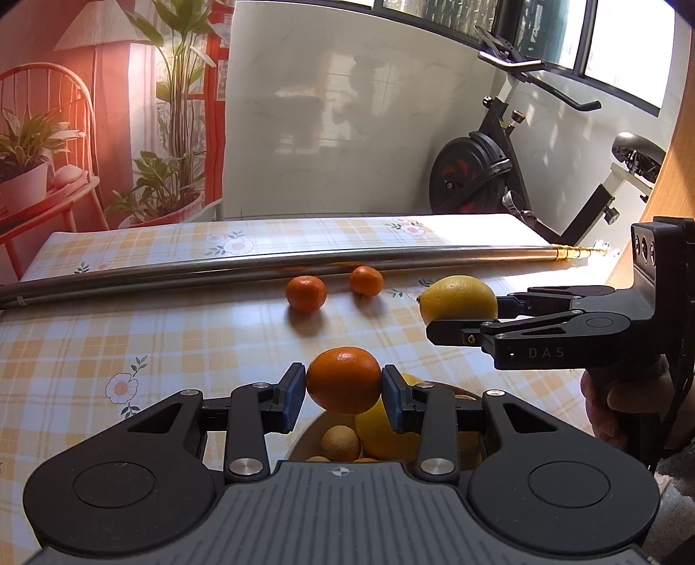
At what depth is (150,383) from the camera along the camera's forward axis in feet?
0.735

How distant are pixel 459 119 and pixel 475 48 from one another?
401mm

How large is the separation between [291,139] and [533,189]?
1076 millimetres

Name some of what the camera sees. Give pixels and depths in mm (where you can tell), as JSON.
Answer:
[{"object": "tangerine", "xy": [343, 379], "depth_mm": 141}, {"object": "long metal pole", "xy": [261, 267], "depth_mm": 331}, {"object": "table", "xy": [87, 339], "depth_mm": 237}, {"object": "bowl", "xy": [471, 439]}, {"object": "exercise bike", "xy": [499, 174], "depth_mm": 1067}]

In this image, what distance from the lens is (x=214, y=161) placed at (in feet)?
3.277

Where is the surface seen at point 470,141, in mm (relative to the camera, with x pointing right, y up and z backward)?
(538, 633, -1180)

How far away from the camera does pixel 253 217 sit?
56.89 inches

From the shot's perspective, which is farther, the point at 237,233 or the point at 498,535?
the point at 237,233

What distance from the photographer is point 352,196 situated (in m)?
1.545

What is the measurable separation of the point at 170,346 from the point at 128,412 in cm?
7.4

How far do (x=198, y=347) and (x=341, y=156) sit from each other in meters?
1.315

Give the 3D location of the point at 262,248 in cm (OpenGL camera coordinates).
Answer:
(-9.8, 5.5, -39.5)

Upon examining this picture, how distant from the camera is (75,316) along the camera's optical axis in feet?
0.828

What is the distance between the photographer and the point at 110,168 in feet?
2.130

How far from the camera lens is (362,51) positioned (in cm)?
108.1

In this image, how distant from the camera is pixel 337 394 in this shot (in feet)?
0.463

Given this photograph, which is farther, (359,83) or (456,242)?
(359,83)

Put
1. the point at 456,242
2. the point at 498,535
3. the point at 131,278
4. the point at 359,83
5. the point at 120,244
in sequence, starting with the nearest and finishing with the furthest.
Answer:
the point at 498,535 < the point at 131,278 < the point at 120,244 < the point at 456,242 < the point at 359,83
